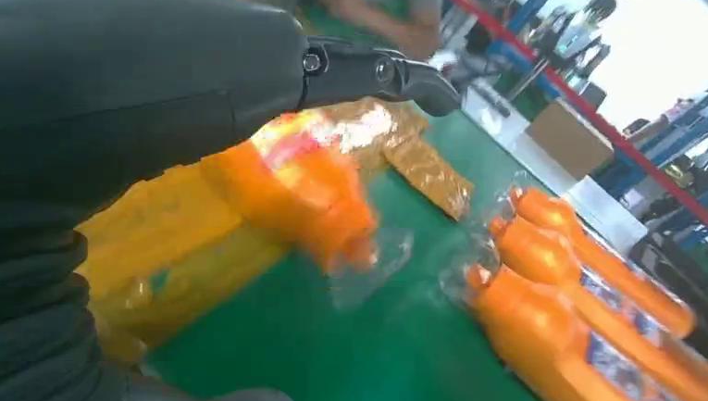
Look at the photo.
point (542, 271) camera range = 403 mm.
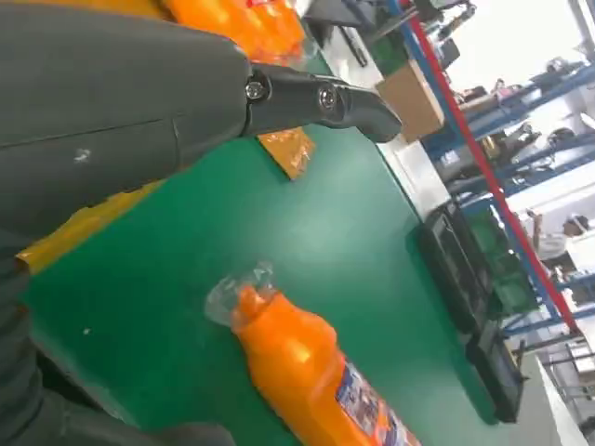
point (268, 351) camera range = 293 mm.
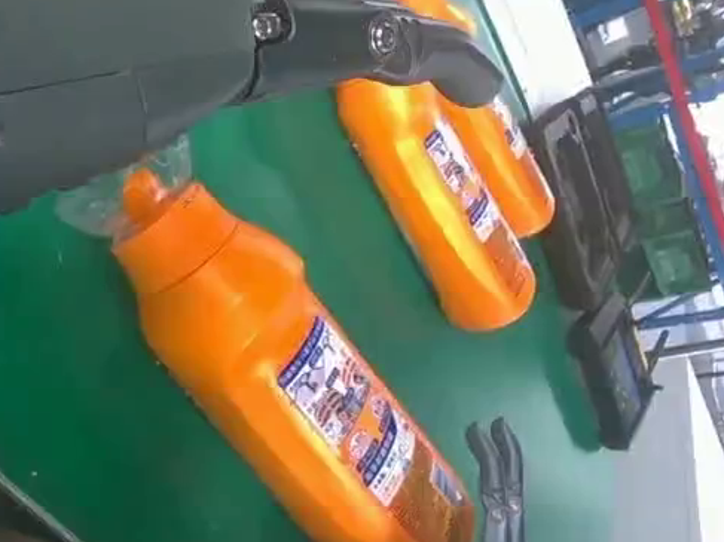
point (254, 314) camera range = 274 mm.
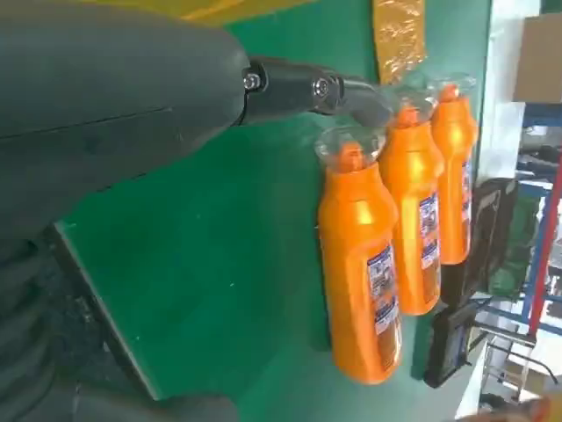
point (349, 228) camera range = 338 mm.
